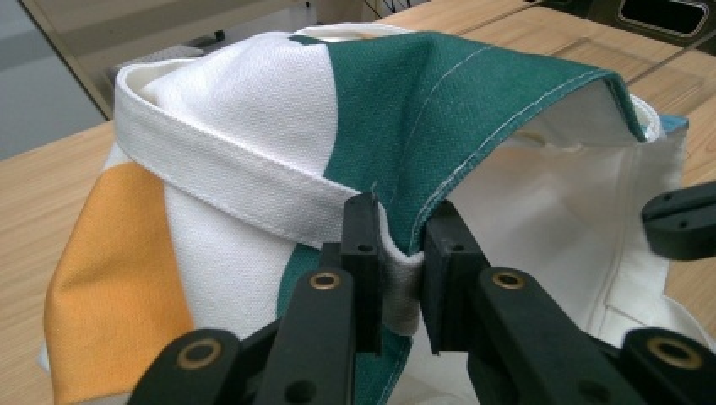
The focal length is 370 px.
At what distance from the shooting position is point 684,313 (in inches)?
8.31

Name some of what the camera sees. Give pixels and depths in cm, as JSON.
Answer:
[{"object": "white strap", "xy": [245, 172], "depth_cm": 11.6}]

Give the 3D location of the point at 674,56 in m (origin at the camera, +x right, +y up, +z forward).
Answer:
(0.377, 0.175, 0.435)

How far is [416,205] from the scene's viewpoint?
97mm

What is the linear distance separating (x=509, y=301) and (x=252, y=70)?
4.28 inches

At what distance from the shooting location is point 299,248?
131 millimetres

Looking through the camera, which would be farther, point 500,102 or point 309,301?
point 500,102

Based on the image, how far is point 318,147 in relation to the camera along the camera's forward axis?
0.425 feet

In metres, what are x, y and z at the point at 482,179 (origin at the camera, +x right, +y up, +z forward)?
(0.096, 0.018, 0.286)

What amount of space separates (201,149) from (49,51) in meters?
1.405

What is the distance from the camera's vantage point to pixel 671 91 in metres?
0.393

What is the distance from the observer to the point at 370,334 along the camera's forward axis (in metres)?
0.081

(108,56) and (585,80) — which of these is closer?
(585,80)

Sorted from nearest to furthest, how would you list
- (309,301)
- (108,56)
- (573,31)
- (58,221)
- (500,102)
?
(309,301)
(500,102)
(58,221)
(573,31)
(108,56)

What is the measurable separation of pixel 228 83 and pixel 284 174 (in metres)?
0.043

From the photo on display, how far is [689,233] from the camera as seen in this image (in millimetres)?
143

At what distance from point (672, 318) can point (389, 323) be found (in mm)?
217

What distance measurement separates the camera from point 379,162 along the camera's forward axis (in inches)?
5.19
